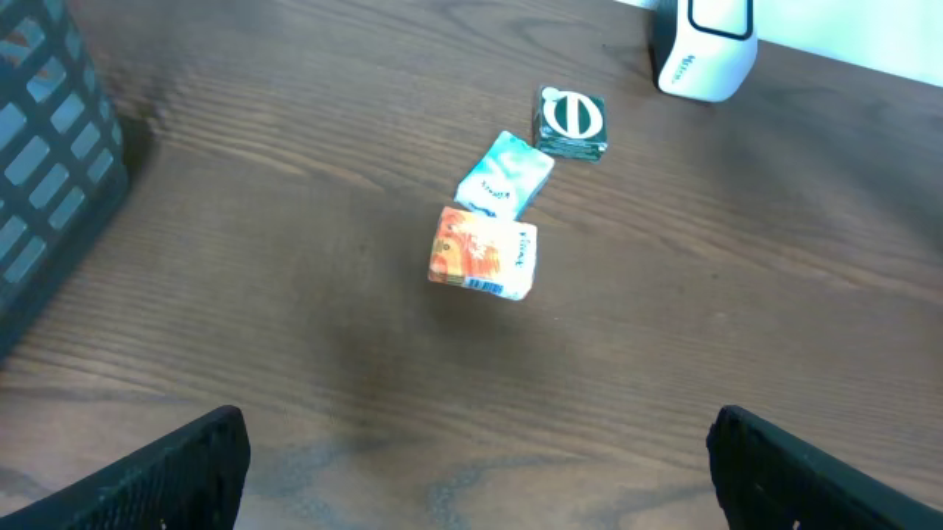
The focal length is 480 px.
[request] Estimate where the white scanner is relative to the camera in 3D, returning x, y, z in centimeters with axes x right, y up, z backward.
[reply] (22.5, 23.0, -46.4)
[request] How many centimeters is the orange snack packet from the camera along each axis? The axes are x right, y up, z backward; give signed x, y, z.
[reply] (0.5, 0.5, -34.3)
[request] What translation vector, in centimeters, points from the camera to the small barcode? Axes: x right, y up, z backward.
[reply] (1.2, -1.6, -34.6)
